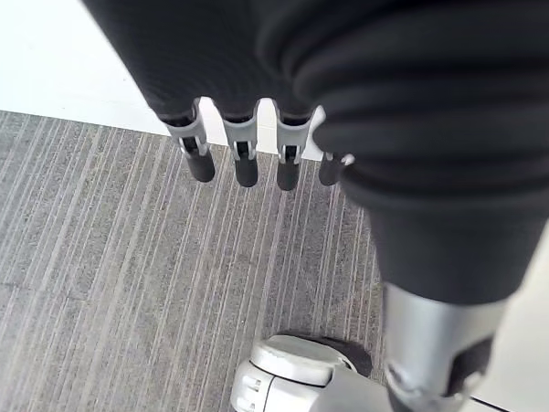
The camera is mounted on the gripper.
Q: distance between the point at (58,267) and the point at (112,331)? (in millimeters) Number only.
201
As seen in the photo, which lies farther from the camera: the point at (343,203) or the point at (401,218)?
point at (343,203)
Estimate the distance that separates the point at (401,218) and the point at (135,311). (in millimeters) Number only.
670
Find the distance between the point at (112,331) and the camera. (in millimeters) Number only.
590
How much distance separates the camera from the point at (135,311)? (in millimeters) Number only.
602
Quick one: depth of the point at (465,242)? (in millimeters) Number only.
61
